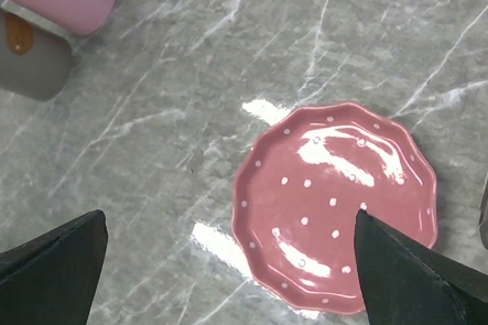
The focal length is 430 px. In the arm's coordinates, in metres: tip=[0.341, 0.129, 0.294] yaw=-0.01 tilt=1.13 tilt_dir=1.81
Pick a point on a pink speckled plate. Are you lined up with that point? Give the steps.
Pink speckled plate: at (336, 160)
Going straight down, the gripper lands at: (385, 241)
Error right in the picture: about -0.040 m
Error up in the picture: about 0.078 m
Picture right, in the arm's axes = (cos(yaw), sin(yaw)) = (cos(-0.01), sin(-0.01)) = (1.000, -0.010)
Picture up, in the arm's axes = (-sin(yaw), cos(yaw)) = (0.010, 1.000)
Move = error right * picture right + error up * picture up = -0.040 * (1.000, -0.010) + 0.078 * (0.010, 1.000) = (-0.039, 0.078) m
Goal = tip + move = (0.341, 0.129) + (-0.039, 0.078) = (0.302, 0.207) m
Length of the move = sqrt((-0.039)^2 + 0.078^2) = 0.087 m
Lined up (within 0.02 m)? 0.087 >= 0.02, so no
